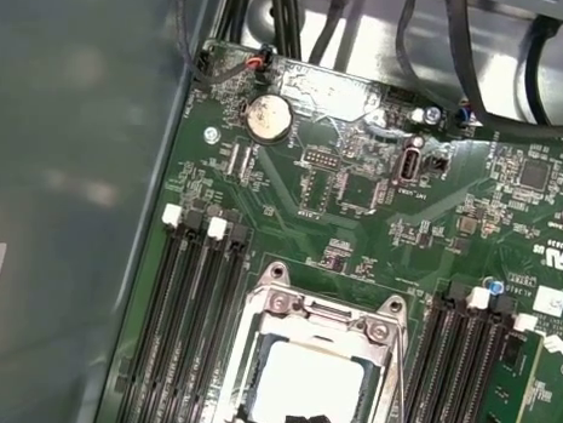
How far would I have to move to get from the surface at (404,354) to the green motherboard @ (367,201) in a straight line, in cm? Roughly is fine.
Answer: 7 centimetres
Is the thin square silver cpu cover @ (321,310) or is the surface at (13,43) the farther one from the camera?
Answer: the thin square silver cpu cover @ (321,310)
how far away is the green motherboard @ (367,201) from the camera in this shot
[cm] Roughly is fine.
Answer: 22 centimetres
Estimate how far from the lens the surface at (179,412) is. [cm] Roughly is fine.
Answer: 22 centimetres
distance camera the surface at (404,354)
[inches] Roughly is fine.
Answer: 8 inches
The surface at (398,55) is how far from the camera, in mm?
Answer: 235 millimetres
